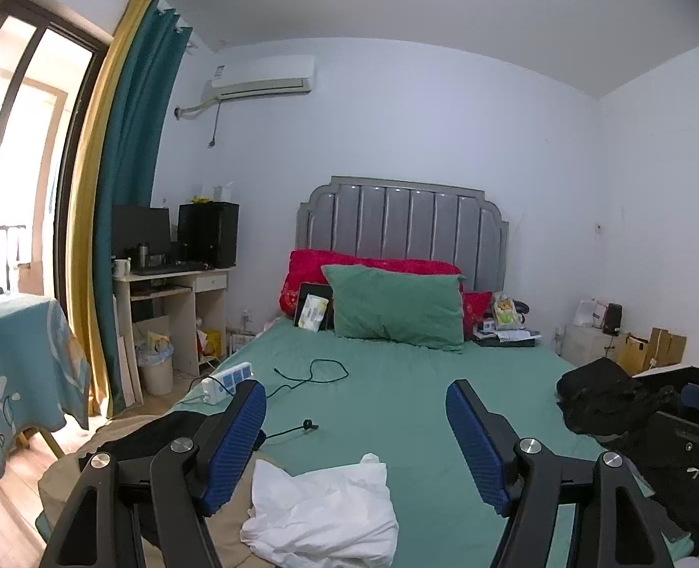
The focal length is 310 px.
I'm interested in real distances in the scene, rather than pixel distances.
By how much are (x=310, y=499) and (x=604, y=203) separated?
9.571 ft

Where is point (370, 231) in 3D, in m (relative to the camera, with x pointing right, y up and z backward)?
(0.135, 0.350, -2.025)

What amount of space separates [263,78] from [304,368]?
2.040 meters

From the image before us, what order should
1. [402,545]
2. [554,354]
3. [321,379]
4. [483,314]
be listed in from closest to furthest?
[402,545], [321,379], [554,354], [483,314]

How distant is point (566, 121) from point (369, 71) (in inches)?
66.92

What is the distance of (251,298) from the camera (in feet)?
7.063

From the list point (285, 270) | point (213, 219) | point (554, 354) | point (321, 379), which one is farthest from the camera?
point (285, 270)

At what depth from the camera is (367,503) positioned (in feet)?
1.268

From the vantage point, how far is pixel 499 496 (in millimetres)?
69

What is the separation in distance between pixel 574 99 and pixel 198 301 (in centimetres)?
351.8

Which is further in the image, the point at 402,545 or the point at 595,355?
the point at 595,355

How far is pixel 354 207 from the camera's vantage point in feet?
6.607

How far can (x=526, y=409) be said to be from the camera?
769 millimetres

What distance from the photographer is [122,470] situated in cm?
6.7

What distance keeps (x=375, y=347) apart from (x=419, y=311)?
26.2 cm

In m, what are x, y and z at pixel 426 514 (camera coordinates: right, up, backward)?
(0.132, -0.395, -0.410)

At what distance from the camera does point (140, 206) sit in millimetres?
1515

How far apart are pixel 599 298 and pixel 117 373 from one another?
11.230 feet

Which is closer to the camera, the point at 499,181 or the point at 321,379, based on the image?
the point at 321,379

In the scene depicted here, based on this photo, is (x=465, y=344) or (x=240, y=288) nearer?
(x=465, y=344)

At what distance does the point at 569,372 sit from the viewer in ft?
2.687

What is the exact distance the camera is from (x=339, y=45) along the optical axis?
1932 millimetres

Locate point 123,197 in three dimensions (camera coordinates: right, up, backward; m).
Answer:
(-1.348, 0.534, -1.429)
